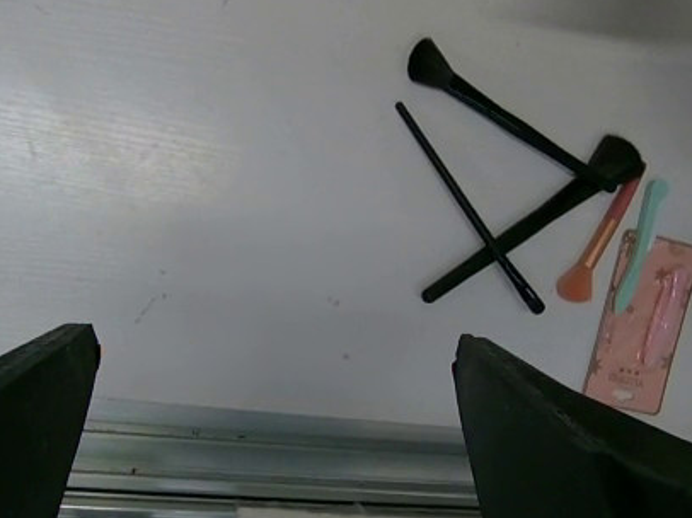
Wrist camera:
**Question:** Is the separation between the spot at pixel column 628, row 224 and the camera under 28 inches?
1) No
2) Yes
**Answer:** 2)

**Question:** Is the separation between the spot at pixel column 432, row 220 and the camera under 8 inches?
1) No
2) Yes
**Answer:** 1)

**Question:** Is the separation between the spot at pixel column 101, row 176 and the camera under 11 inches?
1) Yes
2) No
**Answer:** 2)

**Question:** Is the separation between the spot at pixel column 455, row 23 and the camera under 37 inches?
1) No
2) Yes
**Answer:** 2)

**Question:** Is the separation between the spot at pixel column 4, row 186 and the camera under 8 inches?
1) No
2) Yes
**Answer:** 1)

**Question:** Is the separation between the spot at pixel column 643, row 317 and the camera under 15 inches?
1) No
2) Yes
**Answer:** 1)

